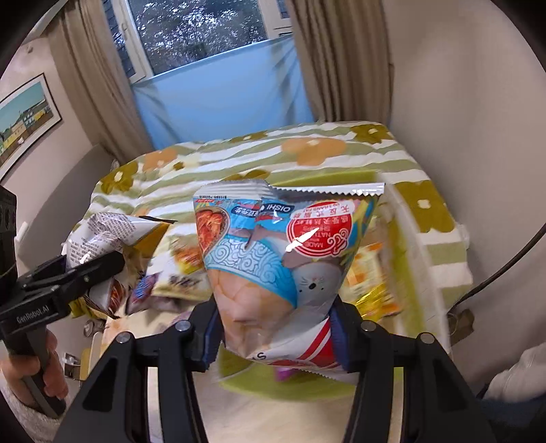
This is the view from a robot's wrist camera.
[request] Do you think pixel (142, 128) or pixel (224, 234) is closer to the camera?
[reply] Pixel (224, 234)
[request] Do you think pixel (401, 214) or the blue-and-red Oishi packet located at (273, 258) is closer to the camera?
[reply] The blue-and-red Oishi packet located at (273, 258)
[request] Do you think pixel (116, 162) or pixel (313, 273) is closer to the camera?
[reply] Pixel (313, 273)
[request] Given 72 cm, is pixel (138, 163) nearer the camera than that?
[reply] Nope
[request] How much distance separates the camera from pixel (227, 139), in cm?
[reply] 124.0 cm
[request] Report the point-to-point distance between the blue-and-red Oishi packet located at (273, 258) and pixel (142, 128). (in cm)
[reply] 173.8 cm
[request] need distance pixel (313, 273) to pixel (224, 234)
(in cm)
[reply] 4.3 cm
